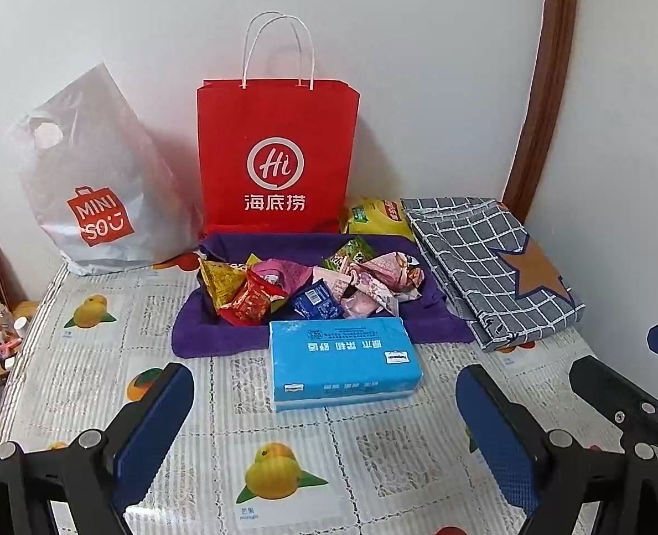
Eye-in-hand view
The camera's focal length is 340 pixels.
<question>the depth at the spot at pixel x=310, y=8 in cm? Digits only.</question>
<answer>44.8</answer>
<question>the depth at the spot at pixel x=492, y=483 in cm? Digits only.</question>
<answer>28.0</answer>
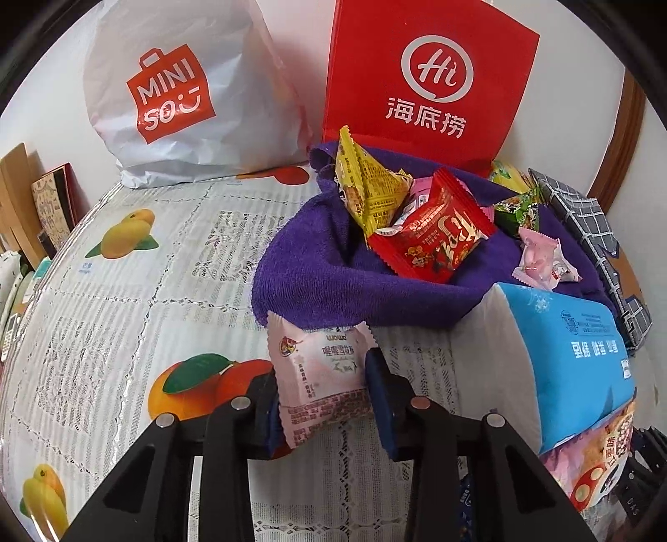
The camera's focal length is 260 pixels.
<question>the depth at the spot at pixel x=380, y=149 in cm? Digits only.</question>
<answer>25.7</answer>
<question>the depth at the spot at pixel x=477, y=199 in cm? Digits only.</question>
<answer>27.4</answer>
